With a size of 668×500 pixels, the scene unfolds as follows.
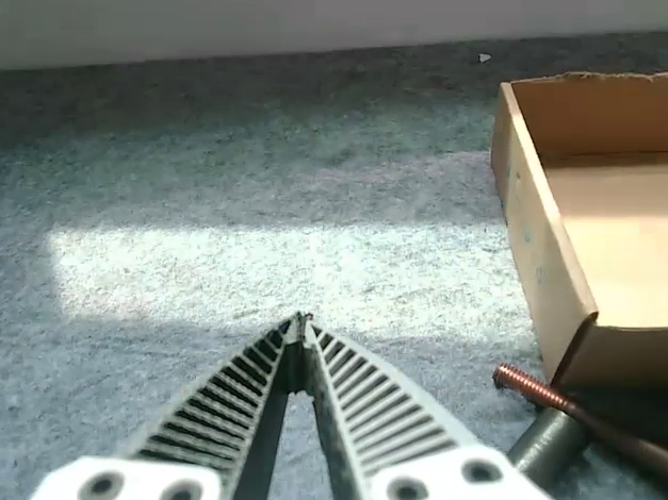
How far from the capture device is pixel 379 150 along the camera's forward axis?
1.030 ft

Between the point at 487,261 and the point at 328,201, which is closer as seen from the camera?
the point at 487,261

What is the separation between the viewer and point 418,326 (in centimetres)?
21.9

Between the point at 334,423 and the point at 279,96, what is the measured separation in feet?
1.061

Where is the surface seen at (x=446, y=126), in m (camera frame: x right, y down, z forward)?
(0.076, -0.084, 0.325)

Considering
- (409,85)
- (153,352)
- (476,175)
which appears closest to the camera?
(153,352)

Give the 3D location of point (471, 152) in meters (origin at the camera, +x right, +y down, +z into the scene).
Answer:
(0.086, -0.061, 0.302)

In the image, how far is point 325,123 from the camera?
1.123 feet

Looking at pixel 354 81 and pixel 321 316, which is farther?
pixel 354 81

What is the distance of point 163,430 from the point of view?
0.084 meters

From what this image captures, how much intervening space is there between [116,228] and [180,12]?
8.75 inches

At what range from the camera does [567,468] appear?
172mm

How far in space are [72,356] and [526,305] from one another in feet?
0.700

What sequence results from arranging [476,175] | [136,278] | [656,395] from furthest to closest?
[476,175] > [136,278] > [656,395]

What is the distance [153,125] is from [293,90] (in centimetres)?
11.0

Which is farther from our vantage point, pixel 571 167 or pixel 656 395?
pixel 571 167

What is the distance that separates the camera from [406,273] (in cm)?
24.1

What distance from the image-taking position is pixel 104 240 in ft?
0.924

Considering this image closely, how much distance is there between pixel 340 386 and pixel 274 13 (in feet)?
1.240

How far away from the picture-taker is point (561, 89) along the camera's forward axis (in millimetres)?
259

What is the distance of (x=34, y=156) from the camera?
0.352 m

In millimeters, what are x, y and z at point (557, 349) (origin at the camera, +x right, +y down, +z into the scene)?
(85, 38, 184)

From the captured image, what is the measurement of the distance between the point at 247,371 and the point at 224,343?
12.3 cm
